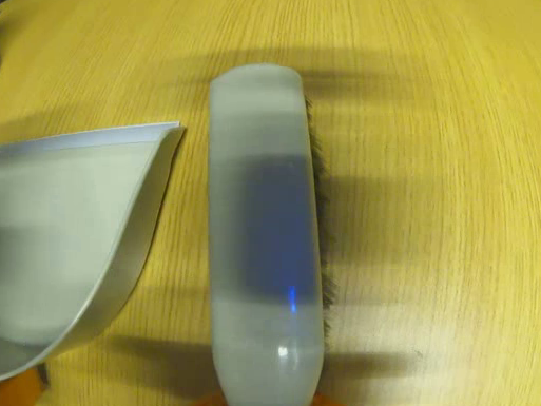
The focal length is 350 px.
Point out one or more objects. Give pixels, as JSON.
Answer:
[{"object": "broom", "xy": [265, 233]}, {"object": "dustpan", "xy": [41, 244]}]

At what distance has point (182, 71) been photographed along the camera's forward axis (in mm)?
157

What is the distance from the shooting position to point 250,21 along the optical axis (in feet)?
0.517

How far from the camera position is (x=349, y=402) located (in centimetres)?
11.2

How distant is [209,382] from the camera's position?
0.122 meters

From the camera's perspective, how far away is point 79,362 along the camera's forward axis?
130 millimetres

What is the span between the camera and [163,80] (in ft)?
0.514

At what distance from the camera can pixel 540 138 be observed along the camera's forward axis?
0.420 feet
